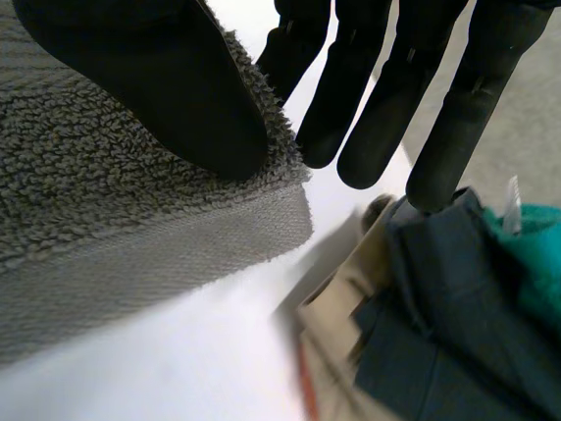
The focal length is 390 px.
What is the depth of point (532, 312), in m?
0.167
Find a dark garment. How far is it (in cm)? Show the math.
Location: (449, 268)
Opposite edges: (375, 397), (518, 312)
Apparent size = √((518 - 375)² + (397 - 312)²) = 166 px
True size ≈ 7.8 cm
Depth = focal length × true size / apparent size = 390 × 7.8 / 166 = 18.3 cm
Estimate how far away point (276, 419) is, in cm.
20.4
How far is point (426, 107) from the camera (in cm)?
56.8
